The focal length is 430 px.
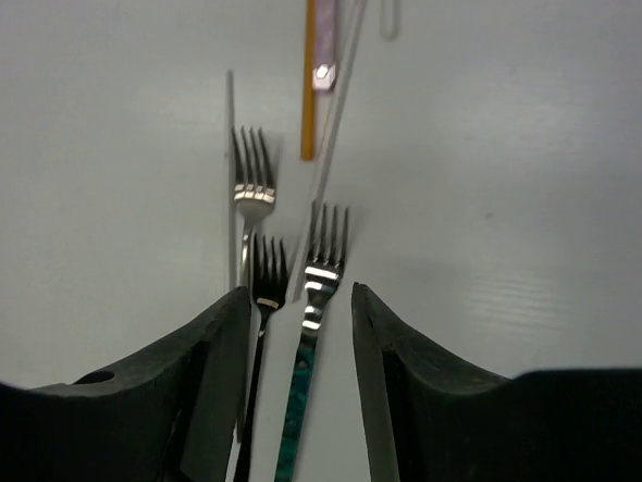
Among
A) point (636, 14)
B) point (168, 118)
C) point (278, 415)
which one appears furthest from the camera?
point (278, 415)

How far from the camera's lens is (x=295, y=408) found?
0.969 feet

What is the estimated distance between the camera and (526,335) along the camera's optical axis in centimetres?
25.4

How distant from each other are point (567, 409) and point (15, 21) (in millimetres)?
390

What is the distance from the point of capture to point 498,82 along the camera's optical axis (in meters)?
0.231

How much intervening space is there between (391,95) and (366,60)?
2.5cm

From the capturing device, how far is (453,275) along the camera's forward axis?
0.258m

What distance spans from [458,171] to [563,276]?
8.4cm

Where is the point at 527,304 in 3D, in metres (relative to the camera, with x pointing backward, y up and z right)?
(-0.251, -0.037, 0.120)

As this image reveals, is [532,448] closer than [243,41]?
Yes

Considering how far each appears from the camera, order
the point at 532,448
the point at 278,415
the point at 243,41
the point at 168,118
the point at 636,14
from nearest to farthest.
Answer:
the point at 532,448, the point at 636,14, the point at 243,41, the point at 168,118, the point at 278,415

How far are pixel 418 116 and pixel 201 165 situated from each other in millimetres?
141

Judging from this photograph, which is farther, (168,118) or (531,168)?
(168,118)

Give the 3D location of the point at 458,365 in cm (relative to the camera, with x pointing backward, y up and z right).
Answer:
(-7.9, -2.3, 2.5)

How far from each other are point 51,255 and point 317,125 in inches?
9.16

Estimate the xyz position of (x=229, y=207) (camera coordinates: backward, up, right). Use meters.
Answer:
(-0.284, 0.022, -0.061)

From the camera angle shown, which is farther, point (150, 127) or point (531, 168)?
point (150, 127)

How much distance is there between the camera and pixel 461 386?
0.201 ft

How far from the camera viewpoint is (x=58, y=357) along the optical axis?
1.141 ft

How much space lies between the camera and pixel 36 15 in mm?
290

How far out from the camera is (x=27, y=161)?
31.7cm

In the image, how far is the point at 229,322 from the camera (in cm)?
10.8

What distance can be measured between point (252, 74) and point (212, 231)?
105 mm
